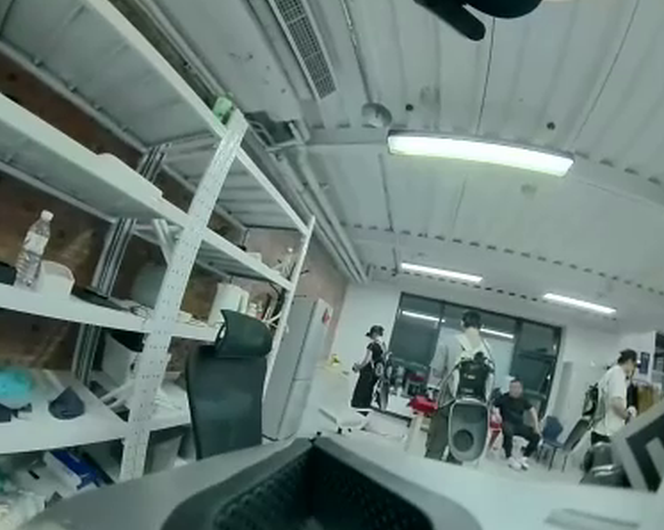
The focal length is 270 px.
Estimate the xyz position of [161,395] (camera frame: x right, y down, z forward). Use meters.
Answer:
(-0.770, 0.582, 0.977)

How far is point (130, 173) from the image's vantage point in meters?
0.691

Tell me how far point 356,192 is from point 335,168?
1.480 ft

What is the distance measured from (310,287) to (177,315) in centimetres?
281.3

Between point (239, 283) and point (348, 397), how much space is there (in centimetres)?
152.2

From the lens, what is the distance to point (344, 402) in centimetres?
244.5

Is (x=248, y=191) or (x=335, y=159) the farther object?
(x=335, y=159)

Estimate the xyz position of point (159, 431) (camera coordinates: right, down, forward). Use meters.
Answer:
(-0.823, 0.789, 0.979)

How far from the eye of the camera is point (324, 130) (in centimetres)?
220.7

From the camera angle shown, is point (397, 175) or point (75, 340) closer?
point (75, 340)

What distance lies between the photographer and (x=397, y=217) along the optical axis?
3336 mm

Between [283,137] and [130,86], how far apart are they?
137.2 cm

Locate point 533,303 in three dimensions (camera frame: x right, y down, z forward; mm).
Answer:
(3745, 611, 4411)

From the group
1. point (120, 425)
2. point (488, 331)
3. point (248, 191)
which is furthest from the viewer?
point (488, 331)

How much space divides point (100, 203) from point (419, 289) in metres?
4.851

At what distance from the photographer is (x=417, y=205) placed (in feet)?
9.704

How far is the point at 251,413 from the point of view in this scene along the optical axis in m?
0.962

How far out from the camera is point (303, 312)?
2.479 meters

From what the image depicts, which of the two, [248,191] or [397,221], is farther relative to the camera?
[397,221]

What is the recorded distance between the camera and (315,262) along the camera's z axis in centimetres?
376.8

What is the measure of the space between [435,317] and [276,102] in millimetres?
4390

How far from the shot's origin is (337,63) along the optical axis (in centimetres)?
162.8

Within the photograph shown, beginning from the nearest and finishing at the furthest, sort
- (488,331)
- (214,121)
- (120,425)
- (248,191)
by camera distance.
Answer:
(120,425)
(214,121)
(248,191)
(488,331)
